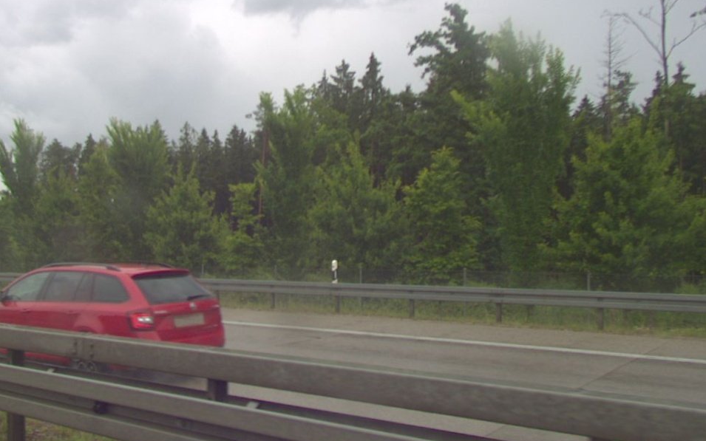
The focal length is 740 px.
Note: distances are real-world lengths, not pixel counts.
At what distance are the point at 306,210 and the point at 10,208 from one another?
14970 mm

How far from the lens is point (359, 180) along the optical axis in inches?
860

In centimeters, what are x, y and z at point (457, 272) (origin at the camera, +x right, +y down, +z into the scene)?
(273, 135, 2058)

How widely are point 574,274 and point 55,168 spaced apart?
22.2 metres

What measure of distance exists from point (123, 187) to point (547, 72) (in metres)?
16.4

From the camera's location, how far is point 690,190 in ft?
59.2

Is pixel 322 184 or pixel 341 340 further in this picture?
pixel 322 184

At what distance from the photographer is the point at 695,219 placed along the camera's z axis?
17795 millimetres

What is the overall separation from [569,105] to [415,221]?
5230 millimetres

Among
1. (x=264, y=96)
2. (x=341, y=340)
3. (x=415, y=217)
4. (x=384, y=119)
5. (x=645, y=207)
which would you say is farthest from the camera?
(x=384, y=119)

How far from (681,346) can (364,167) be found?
10.9 meters

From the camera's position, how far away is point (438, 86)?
51.0 meters

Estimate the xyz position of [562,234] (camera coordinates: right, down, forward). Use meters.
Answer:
(5.03, 0.35, 19.34)

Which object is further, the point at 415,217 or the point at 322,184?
the point at 322,184

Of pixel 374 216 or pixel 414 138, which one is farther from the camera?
pixel 414 138

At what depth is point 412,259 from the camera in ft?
69.2

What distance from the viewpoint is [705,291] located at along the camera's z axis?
14306 mm

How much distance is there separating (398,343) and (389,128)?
140 feet

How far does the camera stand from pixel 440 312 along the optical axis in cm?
4069

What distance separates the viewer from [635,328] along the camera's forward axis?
14.7m

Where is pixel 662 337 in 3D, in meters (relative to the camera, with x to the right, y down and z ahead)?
(5.25, 1.98, 13.86)

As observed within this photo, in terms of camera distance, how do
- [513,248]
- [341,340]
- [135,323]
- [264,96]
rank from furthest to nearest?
[264,96], [513,248], [135,323], [341,340]

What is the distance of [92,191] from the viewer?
28860 millimetres
